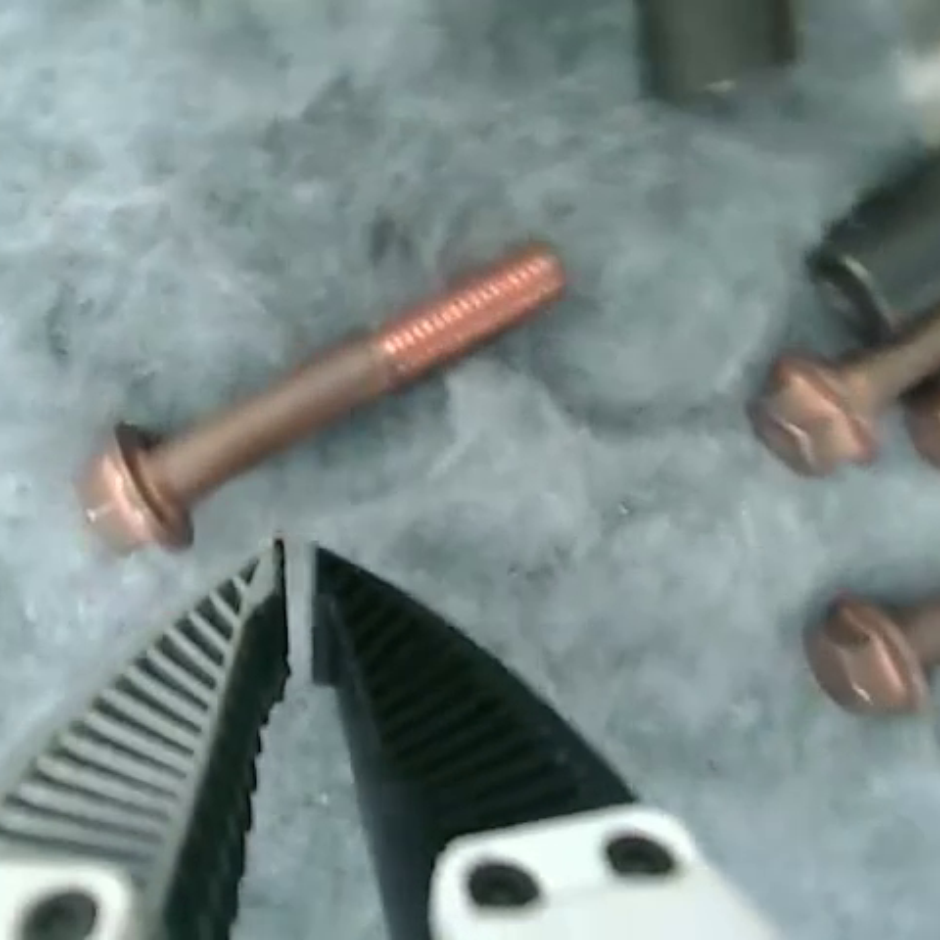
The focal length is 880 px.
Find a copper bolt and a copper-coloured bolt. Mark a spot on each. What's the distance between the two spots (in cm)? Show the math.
Copper bolt: pixel (143, 484), depth ≈ 12.9 cm
Copper-coloured bolt: pixel (872, 655), depth ≈ 14.4 cm
Gap in the image plane ≈ 11.8 cm
Depth gap = 14.4 - 12.9 = 1.5 cm
Total distance = √(gap in the image plane² + depth gap²) = √(11.8² + 1.5²) = 11.9 cm
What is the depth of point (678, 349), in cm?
13.5
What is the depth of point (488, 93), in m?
0.122
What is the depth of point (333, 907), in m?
0.167
